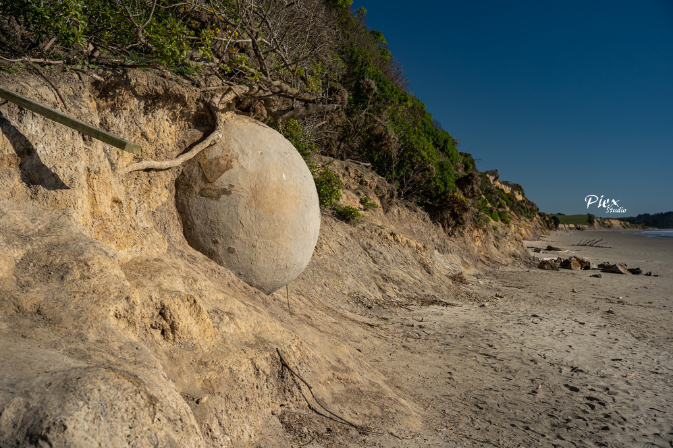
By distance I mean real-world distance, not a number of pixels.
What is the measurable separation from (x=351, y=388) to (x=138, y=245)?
8.80 ft

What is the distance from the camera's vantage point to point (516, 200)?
39.4 m

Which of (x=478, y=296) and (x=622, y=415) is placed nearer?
(x=622, y=415)

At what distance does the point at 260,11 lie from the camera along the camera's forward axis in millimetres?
7823

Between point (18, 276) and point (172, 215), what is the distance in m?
2.13

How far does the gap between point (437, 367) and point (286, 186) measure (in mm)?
3191

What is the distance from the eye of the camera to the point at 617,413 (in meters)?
4.51

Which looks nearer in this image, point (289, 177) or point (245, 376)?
point (245, 376)

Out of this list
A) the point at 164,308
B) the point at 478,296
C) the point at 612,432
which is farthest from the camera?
the point at 478,296

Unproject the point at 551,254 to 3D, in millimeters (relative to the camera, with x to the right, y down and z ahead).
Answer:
(11227, 1565, 20851)

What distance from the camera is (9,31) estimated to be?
4.59 m

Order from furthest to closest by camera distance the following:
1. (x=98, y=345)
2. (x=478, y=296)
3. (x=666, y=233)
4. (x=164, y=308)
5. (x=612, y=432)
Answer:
(x=666, y=233)
(x=478, y=296)
(x=612, y=432)
(x=164, y=308)
(x=98, y=345)

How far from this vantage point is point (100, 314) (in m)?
2.87

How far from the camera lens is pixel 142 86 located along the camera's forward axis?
15.6 ft

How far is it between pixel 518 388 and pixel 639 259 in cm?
2048

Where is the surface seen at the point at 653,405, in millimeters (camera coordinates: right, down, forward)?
(3745, 2138, 4727)

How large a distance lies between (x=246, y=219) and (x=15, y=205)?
222 centimetres

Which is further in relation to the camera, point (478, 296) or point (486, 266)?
point (486, 266)

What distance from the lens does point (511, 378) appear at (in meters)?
5.27

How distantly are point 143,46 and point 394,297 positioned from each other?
6.81 meters

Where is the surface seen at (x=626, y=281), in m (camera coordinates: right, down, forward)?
(9.68, 1.91, 13.37)

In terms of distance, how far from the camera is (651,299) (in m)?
10.6

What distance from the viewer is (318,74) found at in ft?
31.3
